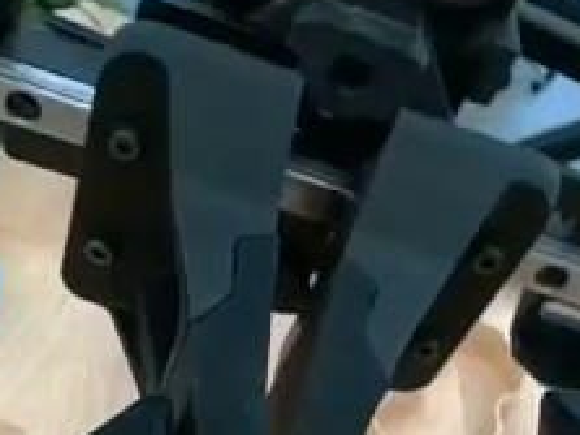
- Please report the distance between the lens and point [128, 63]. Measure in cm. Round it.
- 13 cm.
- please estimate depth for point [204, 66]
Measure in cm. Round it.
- 13 cm.
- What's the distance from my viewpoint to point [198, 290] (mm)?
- 113 mm.
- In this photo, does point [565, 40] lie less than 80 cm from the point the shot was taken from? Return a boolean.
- False
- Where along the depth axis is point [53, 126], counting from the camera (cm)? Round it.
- 15 cm.
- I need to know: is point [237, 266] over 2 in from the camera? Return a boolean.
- True
